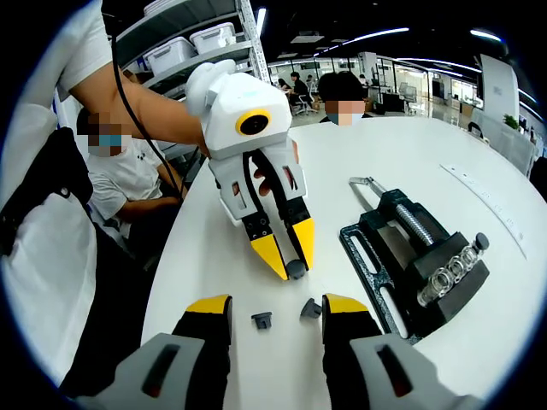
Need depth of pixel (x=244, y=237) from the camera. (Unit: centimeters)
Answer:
23.4
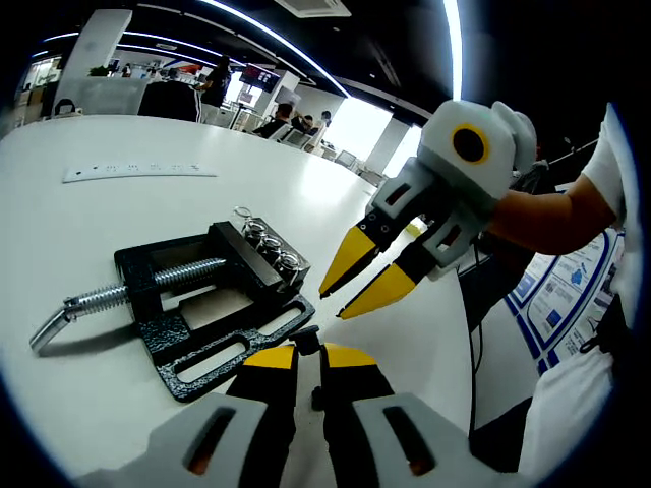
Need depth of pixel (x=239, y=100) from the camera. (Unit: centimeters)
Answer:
260.5
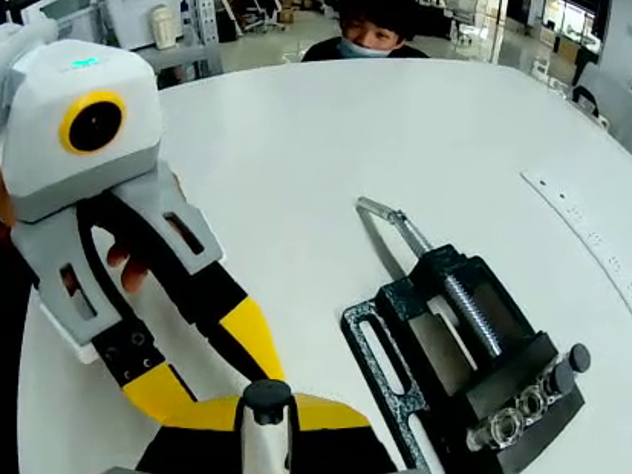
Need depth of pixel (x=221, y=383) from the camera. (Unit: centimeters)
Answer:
18.1
